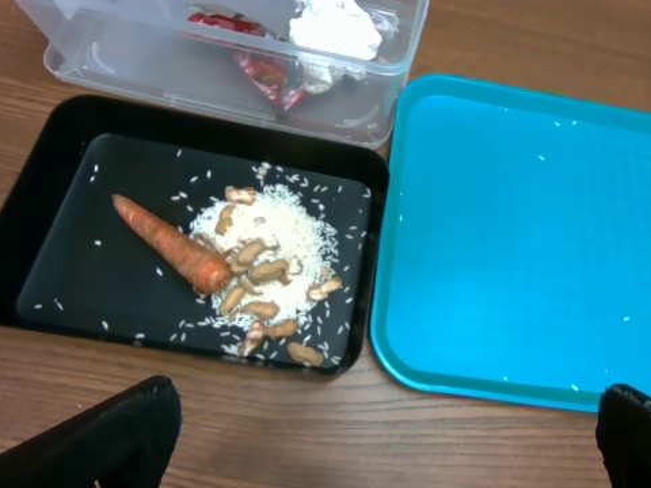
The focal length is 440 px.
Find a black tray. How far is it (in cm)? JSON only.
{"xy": [41, 265], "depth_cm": 33.2}
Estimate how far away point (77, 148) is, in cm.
36.2
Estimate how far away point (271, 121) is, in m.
0.399
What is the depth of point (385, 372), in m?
0.342
